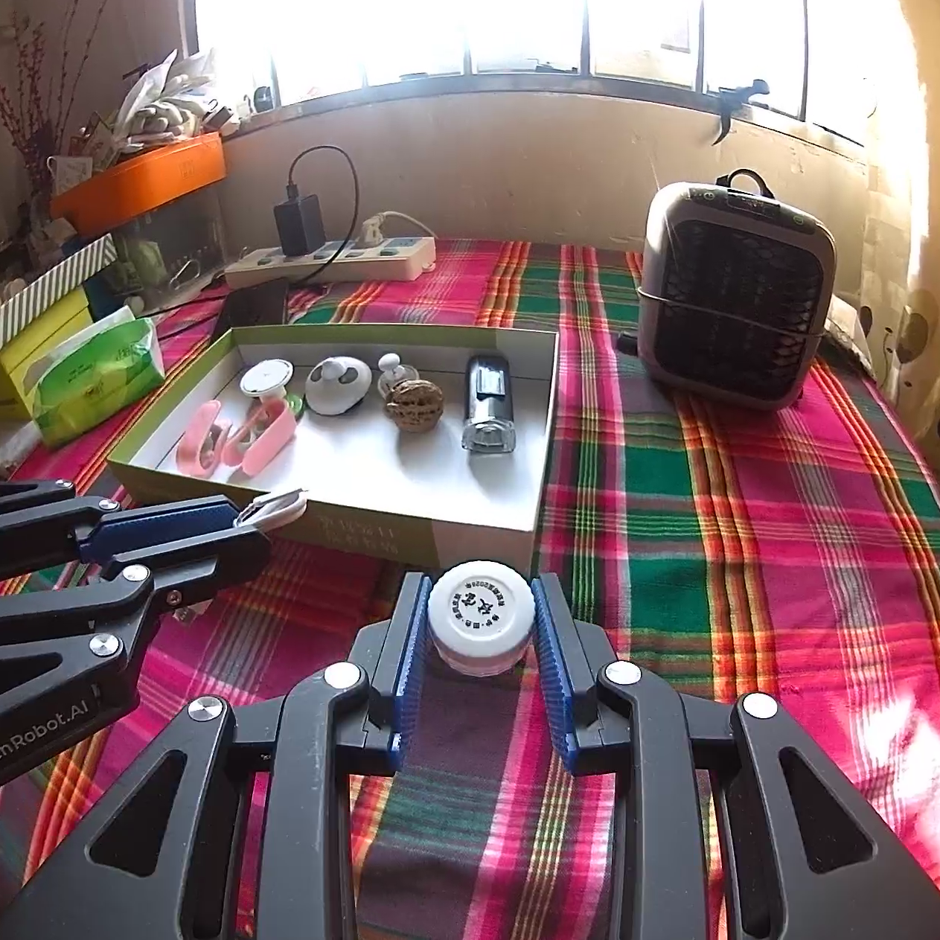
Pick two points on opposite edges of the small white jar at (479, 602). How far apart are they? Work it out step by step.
Real span ≈ 3.0 cm
Edges: (476, 560), (487, 677)
Span in the image = √((487 - 476)² + (677 - 560)²) = 118 px
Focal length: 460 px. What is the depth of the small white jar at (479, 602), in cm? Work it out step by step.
Distance = focal length · real span / span in the image = 460 · 3.0 / 118 = 11.7 cm
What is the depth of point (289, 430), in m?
0.251
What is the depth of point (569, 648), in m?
0.088
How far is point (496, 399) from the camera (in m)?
0.238
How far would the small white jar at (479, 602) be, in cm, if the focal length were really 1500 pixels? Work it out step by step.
Distance = focal length · real span / span in the image = 1500 · 3.0 / 118 = 38.1 cm
